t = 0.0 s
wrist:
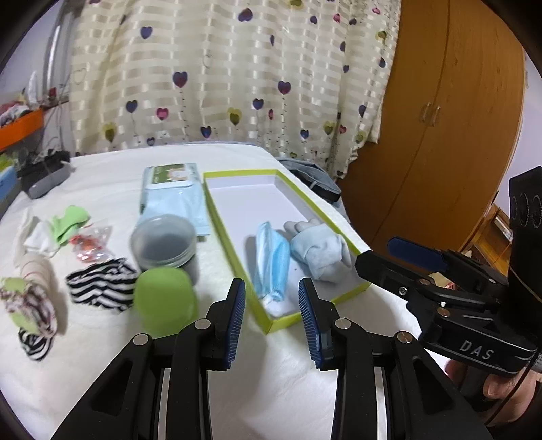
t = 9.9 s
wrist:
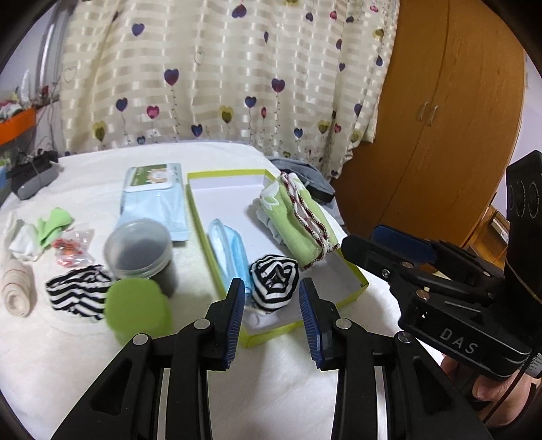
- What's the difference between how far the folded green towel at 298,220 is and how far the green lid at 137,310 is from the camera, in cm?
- roughly 11.7 cm
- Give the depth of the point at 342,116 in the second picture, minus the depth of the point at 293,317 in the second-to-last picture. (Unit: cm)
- 64.9 cm
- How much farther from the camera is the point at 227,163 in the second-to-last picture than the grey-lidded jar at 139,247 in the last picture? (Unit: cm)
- 31.1 cm
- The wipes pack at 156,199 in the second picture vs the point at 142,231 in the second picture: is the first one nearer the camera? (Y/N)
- N
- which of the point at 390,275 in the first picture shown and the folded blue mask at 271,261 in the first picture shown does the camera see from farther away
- the folded blue mask at 271,261 in the first picture shown
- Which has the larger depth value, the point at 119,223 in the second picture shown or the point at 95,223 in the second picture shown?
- the point at 95,223 in the second picture shown
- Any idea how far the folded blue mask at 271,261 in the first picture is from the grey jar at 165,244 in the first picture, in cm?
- roughly 11.1 cm
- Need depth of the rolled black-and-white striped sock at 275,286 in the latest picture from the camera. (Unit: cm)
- roughly 19.9 cm
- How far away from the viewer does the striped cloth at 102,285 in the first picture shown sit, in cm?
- roughly 15.0 cm
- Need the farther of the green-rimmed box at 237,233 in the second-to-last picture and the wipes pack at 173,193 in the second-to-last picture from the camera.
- the green-rimmed box
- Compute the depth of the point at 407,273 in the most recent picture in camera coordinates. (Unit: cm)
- roughly 8.6 cm
